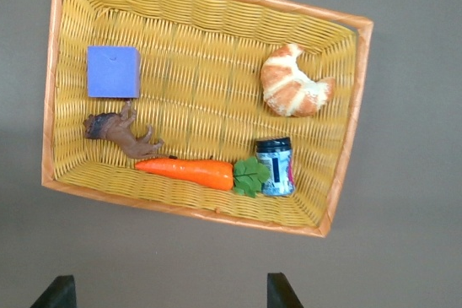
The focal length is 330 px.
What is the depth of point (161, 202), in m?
0.43
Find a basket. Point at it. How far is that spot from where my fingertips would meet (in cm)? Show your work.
Where the fingertips would meet: at (172, 278), depth ≈ 16.4 cm
Basket: at (204, 38), depth ≈ 45.6 cm
Ahead = object depth − fingertip depth = 45.6 − 16.4 = 29.2 cm
Right of the fingertips ≈ 2.5 cm
Down from the fingertips ≈ -23.0 cm
Distance = √(ahead² + right² + down²) = √(29.2² + 2.5² + (-23.0)²) = 37.3 cm
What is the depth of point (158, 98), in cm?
46.9
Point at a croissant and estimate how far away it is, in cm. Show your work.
Position in the image: (292, 94)
Edge pixels: (267, 59), (318, 109)
Span in pixels = √((318 − 267)² + (109 − 59)²) = 71 px
Physical span ≈ 9.3 cm
Distance = focal length × physical span / span in pixels = 330 × 9.3 / 71 = 43.2 cm
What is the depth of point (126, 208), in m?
0.49
